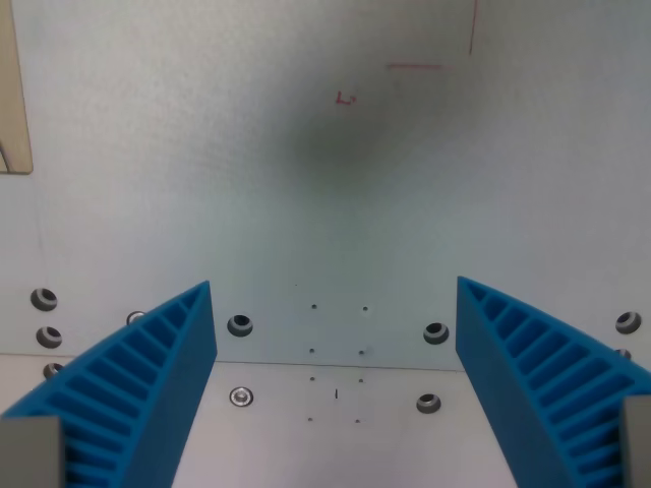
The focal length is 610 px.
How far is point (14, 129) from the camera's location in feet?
0.974

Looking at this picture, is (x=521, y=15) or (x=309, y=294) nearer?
(x=521, y=15)

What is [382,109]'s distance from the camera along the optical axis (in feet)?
0.972

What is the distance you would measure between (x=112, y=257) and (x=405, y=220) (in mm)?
156

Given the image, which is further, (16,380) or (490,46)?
(16,380)

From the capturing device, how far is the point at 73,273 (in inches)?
12.97

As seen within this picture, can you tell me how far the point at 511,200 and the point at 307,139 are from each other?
0.358 feet

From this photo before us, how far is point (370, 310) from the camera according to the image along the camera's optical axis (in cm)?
34.4

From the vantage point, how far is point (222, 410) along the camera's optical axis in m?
0.370

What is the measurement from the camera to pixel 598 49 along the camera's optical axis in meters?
0.286

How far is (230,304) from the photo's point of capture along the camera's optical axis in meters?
0.340

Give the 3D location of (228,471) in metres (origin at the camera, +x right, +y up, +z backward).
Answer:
(-0.063, -0.138, -0.386)

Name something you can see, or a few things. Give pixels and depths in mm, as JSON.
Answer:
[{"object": "pale metal tabletop", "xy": [326, 183], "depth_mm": 312}]

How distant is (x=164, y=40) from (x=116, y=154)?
0.061 metres

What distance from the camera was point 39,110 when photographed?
29.4 cm

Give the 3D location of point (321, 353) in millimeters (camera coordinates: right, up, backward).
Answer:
(-4, -59, -355)

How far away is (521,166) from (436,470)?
20.1 centimetres
